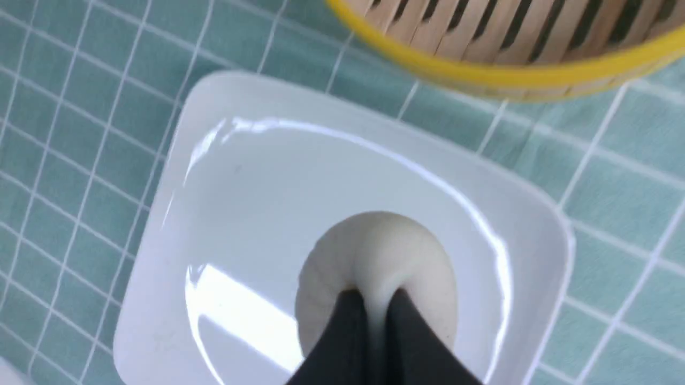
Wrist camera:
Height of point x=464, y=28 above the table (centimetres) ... 3.8
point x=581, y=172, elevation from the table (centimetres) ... 0.0
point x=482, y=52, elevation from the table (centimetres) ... 3.9
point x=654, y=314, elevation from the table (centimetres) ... 0.0
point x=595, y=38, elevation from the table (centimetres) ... 4.0
